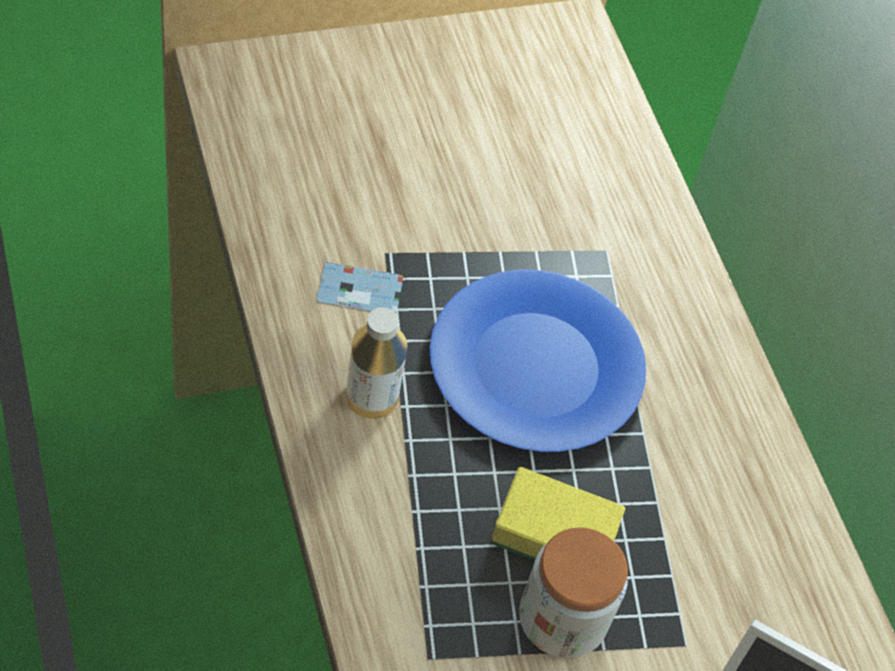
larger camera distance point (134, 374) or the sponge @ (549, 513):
point (134, 374)
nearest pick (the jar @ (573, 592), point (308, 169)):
the jar @ (573, 592)
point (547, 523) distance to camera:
1.6 metres
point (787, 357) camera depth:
2.3 metres
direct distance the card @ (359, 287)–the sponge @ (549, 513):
0.3 metres
